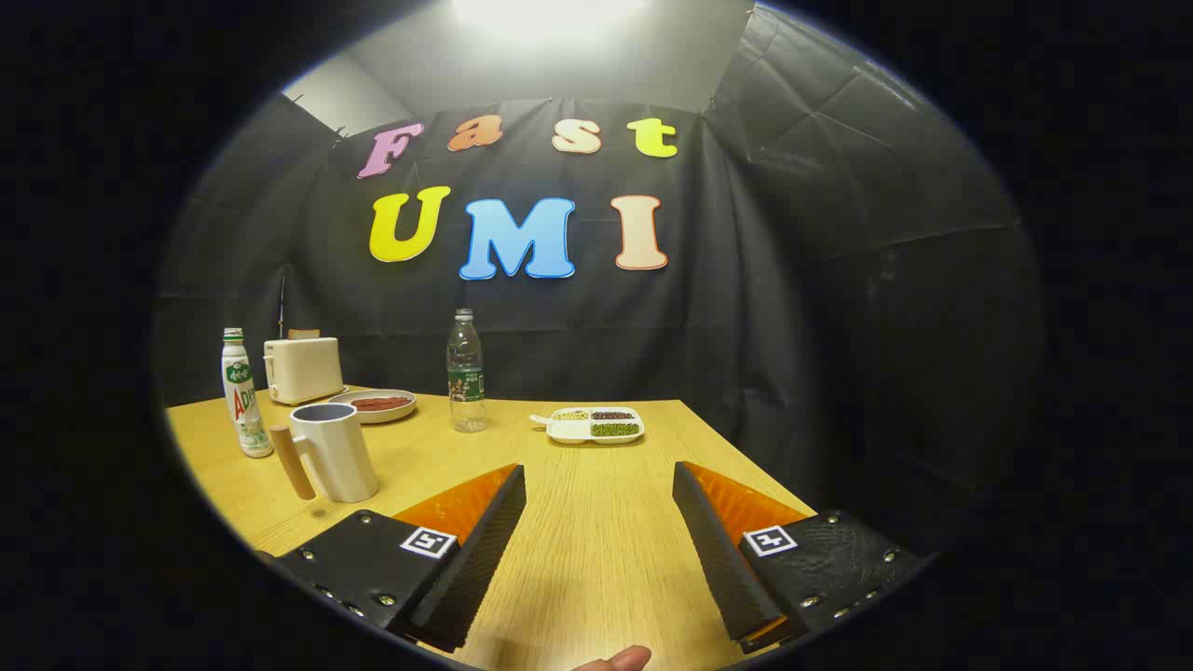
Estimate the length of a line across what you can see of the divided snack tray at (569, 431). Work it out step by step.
Real span: about 14.8 cm
Edge pixels: (545, 425), (644, 425)
Span in the image = 644 - 545 = 99 px
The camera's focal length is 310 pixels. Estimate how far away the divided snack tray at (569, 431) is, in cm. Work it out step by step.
Depth = focal length * real span / span in the image = 310 * 14.8 / 99 = 46.3 cm
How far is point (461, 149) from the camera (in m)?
0.81
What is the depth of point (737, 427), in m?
0.81
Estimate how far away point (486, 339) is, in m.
0.84
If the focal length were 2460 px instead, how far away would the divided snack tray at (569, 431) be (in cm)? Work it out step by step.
Depth = focal length * real span / span in the image = 2460 * 14.8 / 99 = 367.8 cm
